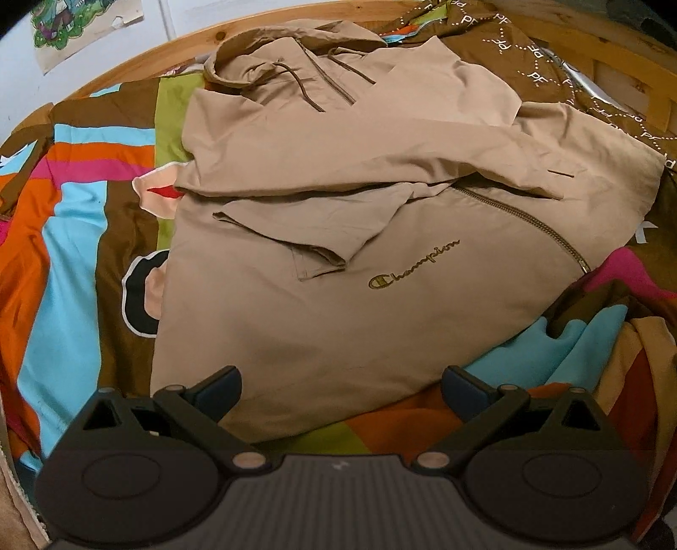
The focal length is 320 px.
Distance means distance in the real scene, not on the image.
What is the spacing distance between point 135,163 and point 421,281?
362mm

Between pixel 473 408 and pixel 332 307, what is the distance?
11.2 centimetres

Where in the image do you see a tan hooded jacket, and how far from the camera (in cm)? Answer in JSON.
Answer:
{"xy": [338, 263], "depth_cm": 21.9}

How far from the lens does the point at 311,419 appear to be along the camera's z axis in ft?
0.470

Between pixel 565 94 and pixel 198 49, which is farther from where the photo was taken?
pixel 198 49

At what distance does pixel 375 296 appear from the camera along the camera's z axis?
0.199 m

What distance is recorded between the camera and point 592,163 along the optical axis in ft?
0.921

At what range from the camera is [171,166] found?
0.333 metres

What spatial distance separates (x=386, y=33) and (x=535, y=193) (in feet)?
1.657

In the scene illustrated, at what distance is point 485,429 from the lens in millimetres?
69

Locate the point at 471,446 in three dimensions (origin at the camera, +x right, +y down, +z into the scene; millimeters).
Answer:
(31, 36, 62)

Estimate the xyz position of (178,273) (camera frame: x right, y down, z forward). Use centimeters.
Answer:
(-12.7, -1.5, 22.0)

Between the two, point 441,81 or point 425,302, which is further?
point 441,81

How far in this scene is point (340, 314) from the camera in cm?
19.2

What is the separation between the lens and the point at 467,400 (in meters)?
0.108

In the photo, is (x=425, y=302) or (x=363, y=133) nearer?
(x=425, y=302)

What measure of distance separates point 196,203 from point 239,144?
94 millimetres

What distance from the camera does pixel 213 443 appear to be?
6.3 cm
